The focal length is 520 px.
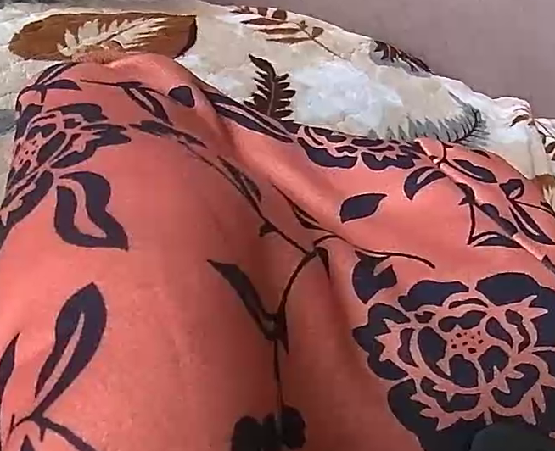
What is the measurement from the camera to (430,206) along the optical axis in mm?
204

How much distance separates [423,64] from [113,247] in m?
0.56

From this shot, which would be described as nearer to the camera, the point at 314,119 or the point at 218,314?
the point at 218,314

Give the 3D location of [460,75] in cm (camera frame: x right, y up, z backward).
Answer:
(23.3, 19.4, -61.0)

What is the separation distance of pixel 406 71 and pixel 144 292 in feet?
1.56

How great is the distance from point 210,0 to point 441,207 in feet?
1.29

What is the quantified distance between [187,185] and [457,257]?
0.11 m

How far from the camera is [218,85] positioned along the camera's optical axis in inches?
13.32

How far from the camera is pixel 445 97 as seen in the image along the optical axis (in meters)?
0.50

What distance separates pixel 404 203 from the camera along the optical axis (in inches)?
8.14

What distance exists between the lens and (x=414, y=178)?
21.7 centimetres

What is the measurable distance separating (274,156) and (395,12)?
1.406 feet

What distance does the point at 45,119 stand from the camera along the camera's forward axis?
0.16m

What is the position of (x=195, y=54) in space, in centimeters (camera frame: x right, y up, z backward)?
(-5.4, 12.7, -36.5)

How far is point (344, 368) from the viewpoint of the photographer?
14.0 cm

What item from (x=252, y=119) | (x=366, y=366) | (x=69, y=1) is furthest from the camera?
(x=69, y=1)

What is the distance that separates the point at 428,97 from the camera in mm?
472

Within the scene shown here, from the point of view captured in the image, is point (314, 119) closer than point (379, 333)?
No

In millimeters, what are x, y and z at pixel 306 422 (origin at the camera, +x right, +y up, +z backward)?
(9, -49, -124)

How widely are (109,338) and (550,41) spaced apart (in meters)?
0.74

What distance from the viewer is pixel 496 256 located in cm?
18.2

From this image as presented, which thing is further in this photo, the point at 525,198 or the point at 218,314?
the point at 525,198

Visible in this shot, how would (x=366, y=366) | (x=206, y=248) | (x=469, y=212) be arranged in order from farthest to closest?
(x=469, y=212), (x=366, y=366), (x=206, y=248)
